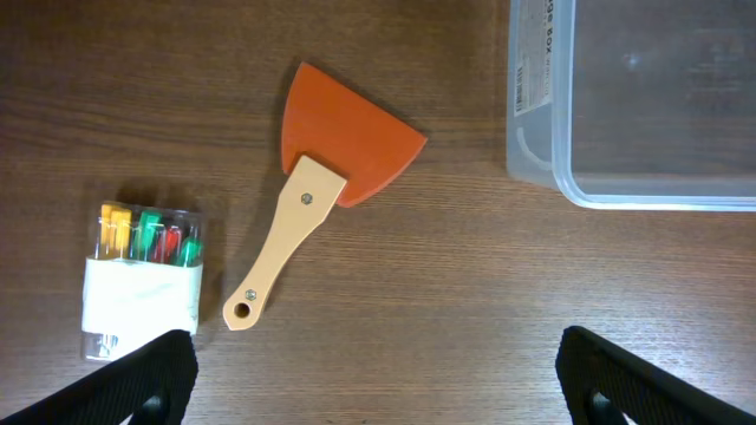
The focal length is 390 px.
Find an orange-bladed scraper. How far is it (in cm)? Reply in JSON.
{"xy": [350, 146], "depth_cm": 25.6}
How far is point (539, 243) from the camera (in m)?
0.276
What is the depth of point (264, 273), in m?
0.257
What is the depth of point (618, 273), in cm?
28.0
